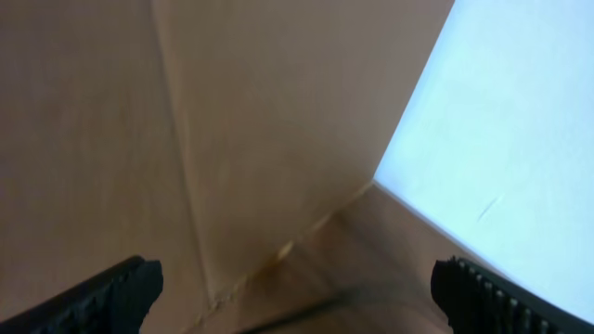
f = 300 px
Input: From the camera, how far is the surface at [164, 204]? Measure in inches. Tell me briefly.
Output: Estimated at 5.4 inches.
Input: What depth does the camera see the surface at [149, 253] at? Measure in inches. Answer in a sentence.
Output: That's 5.9 inches.
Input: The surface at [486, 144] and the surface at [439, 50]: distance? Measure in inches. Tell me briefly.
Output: Roughly 3.6 inches.
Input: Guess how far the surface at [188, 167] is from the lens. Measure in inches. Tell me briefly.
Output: Estimated at 5.3 inches.
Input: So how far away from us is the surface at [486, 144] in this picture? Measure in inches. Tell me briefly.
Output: Roughly 10.4 inches.
